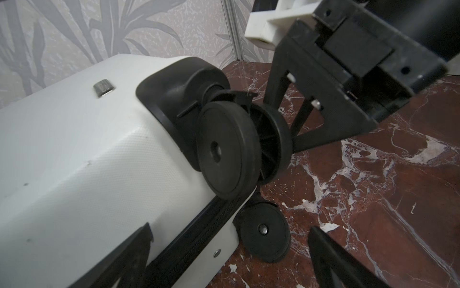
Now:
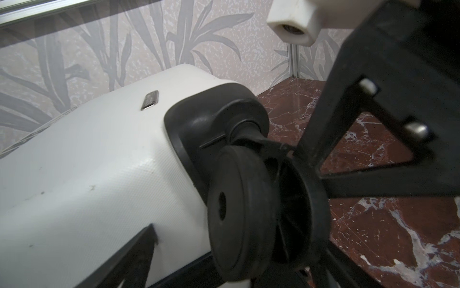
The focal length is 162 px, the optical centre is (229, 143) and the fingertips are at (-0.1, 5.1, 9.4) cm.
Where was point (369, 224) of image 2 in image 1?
[289, 178]
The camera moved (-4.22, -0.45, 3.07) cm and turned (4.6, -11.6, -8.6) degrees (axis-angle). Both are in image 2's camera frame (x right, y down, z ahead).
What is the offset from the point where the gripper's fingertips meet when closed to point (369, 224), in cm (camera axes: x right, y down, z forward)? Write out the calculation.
Same point in image 1: (289, 178)
Lens distortion: small
Corrected for the turn = (289, 178) rotated by (-4.6, 11.6, 8.6) degrees = (324, 209)
Shift in x = 324 - 369 = -45 px
Pixels from centre = 324 - 229 = 95 px
Depth = (focal length * move right - pixels from centre * move ahead) / shift = (162 * (-4.22) - 95 * 3.07) / (-45) = (-683.64 - 291.65) / (-45) = -975.29 / (-45) = 21.7 cm
Right of the camera: about 18.9 cm
Down from the camera: about 10.1 cm
From the fingertips = (right, down, depth) - fingertips = (18.9, 10.1, 21.7) - (-0.1, 5.1, 9.4) = (19.0, 5.0, 12.3) cm
Would the fingertips close on that exact spot? no
